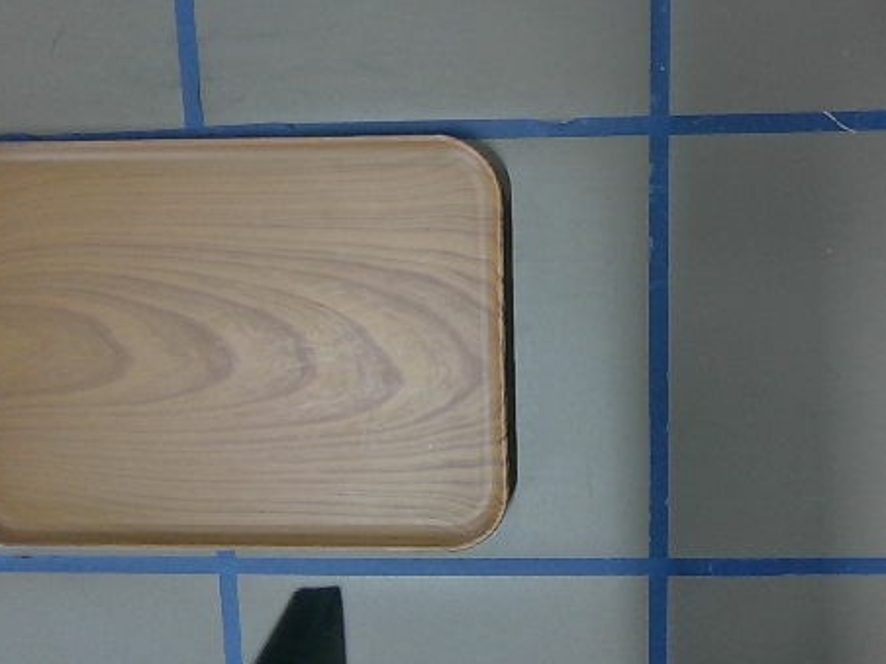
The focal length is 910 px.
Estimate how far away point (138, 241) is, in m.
0.485
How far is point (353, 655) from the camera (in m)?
0.517
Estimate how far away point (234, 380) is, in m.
0.494
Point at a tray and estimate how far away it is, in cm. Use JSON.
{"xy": [226, 337], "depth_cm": 49.1}
